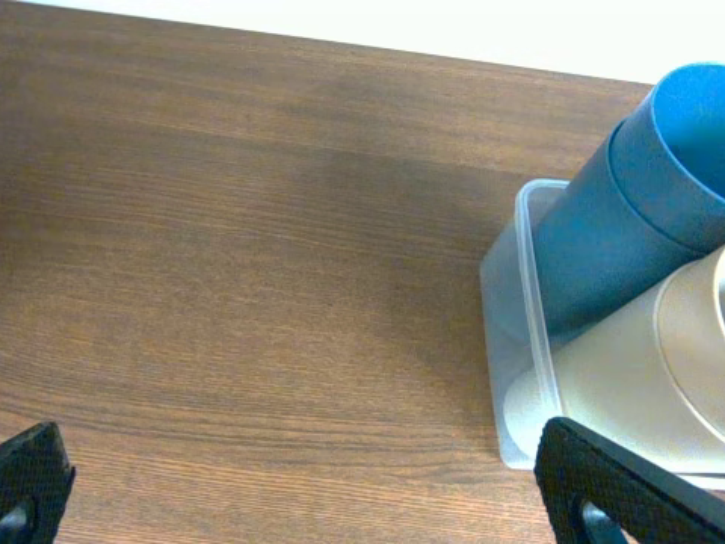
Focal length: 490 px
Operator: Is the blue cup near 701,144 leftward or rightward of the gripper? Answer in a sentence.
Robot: Measured against the claw, the blue cup near 701,144 lies right.
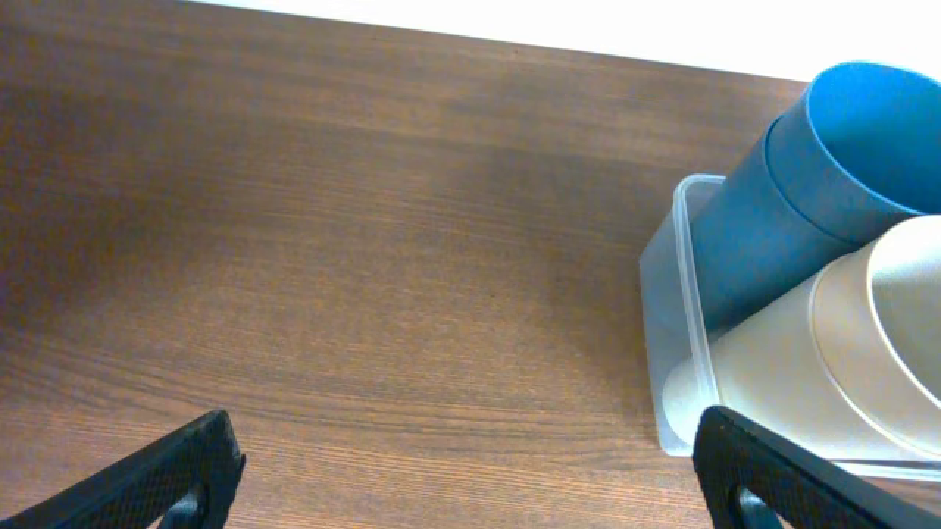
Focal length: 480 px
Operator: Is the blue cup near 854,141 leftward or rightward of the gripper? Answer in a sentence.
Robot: Measured against the claw, the blue cup near 854,141 lies right.
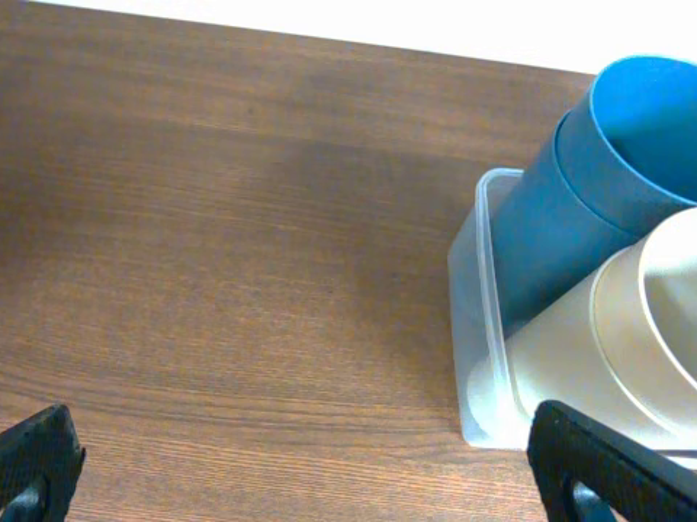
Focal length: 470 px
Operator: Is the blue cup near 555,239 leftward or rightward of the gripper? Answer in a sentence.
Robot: Measured against the claw, the blue cup near 555,239 lies right.
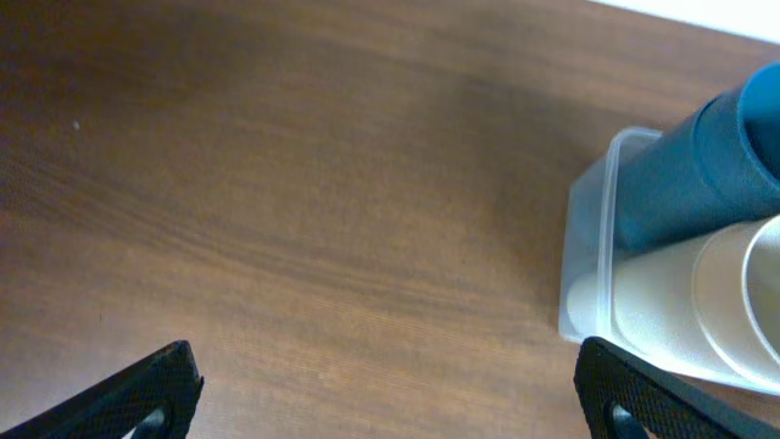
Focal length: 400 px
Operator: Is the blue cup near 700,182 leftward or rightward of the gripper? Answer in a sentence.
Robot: Measured against the claw, the blue cup near 700,182 lies right.
